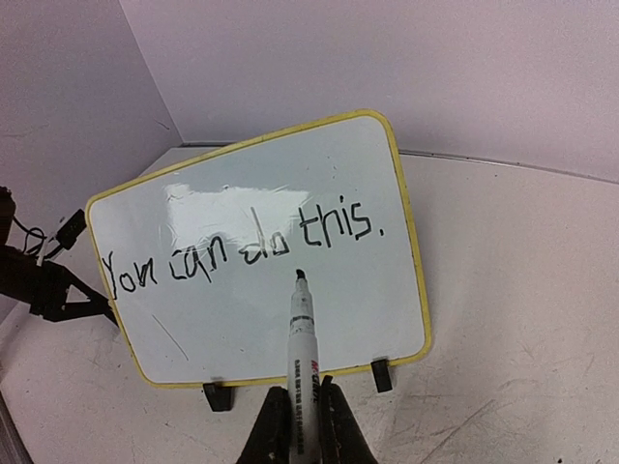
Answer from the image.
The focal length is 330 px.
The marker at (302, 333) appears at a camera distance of 11 cm.
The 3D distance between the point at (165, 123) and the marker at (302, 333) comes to 93 cm.
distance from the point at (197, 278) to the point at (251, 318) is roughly 6 cm
